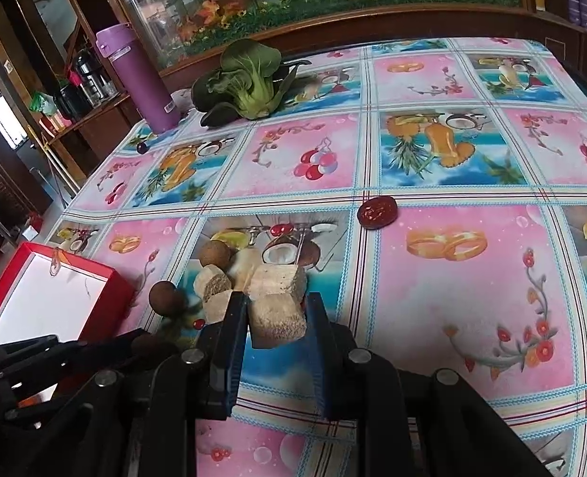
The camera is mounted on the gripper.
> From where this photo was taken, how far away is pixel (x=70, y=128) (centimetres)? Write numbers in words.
one hundred twenty-seven centimetres
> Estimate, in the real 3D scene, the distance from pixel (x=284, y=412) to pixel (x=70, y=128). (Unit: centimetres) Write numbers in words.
one hundred eighty-nine centimetres
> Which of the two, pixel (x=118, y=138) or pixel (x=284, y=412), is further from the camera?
pixel (x=118, y=138)
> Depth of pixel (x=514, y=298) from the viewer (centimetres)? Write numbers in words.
thirteen centimetres
